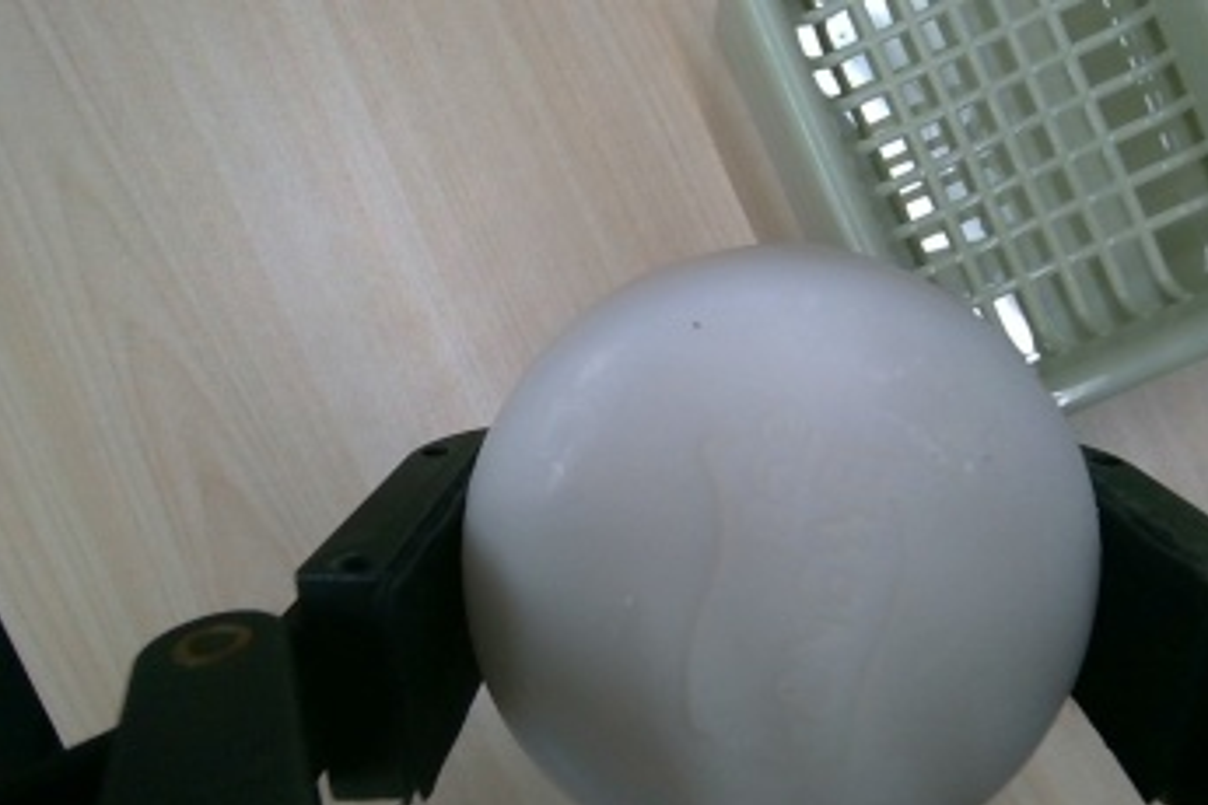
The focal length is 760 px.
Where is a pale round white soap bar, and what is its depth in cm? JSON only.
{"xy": [782, 544], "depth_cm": 6.8}
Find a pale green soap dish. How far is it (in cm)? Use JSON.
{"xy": [1052, 148], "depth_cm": 16.0}
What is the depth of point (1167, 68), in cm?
15.4
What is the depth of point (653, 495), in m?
0.069
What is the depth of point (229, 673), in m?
0.061
